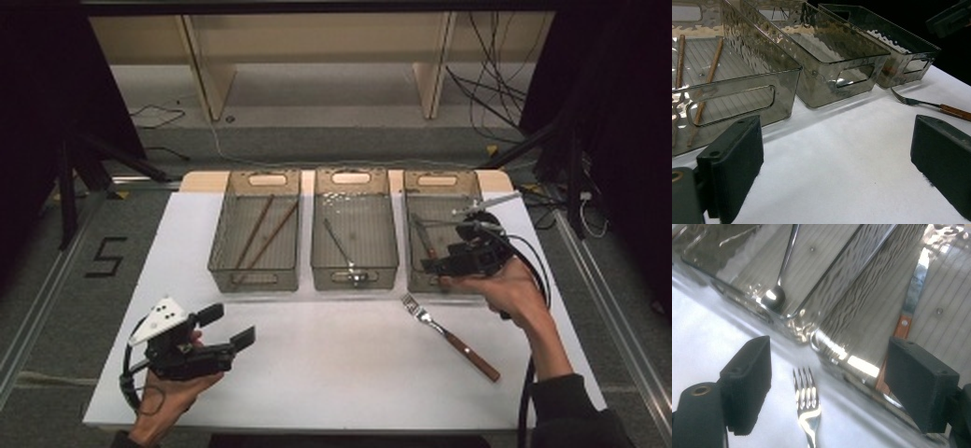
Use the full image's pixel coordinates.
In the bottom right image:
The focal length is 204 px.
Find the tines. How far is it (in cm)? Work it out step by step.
Pixel: (805, 386)
Edge pixels: (796, 408), (819, 406)
Size in the image = sqrt((819 - 796)**2 + (408 - 406)**2) = 23 px
Physical size ~ 2.5 cm
Depth = focal length * physical size / size in the image = 204 * 2.5 / 23 = 22.2 cm
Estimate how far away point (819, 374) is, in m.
0.225
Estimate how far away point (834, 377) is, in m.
0.215
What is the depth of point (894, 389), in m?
0.092
